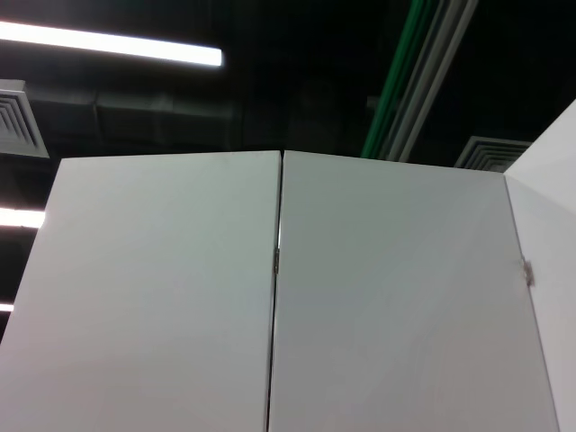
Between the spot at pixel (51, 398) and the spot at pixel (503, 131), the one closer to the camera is the spot at pixel (51, 398).
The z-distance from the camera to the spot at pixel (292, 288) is eighty-six centimetres.
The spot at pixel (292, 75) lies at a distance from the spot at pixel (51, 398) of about two hundred fifty-three centimetres.
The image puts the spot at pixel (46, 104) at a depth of three hundred fourteen centimetres.
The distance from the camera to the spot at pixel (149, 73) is three hundred one centimetres.
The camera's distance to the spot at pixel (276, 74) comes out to three hundred four centimetres.
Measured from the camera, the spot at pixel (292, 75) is three hundred five centimetres away.
